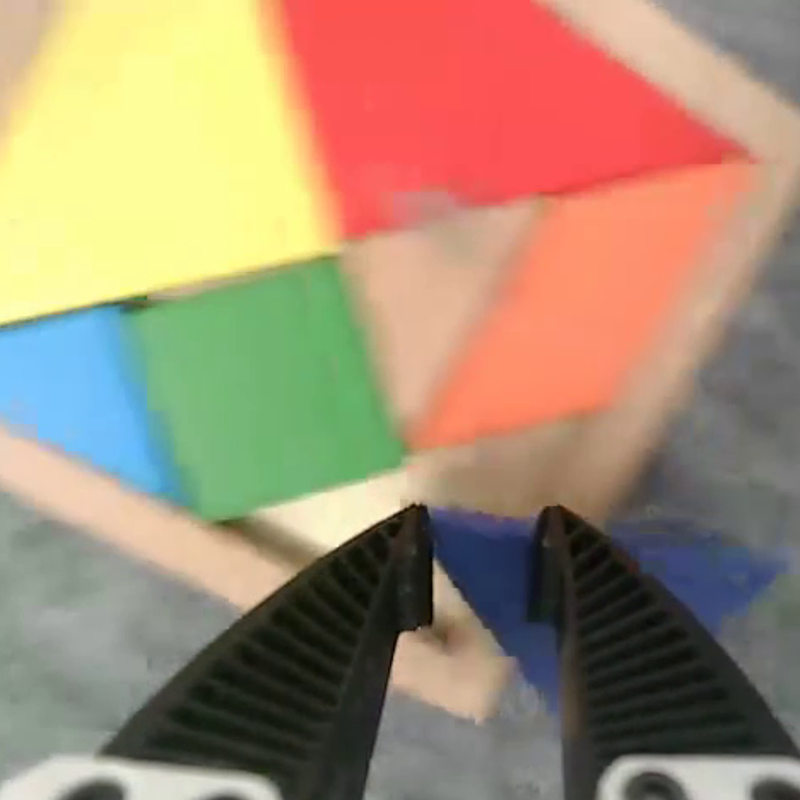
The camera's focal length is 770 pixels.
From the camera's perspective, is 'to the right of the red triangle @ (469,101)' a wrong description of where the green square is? Yes
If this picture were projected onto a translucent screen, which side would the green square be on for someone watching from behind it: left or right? Right
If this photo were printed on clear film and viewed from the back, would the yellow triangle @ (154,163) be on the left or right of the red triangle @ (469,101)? Right
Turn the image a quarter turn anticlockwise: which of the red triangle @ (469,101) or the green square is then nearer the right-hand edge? The green square
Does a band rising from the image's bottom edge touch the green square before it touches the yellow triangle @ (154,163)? Yes
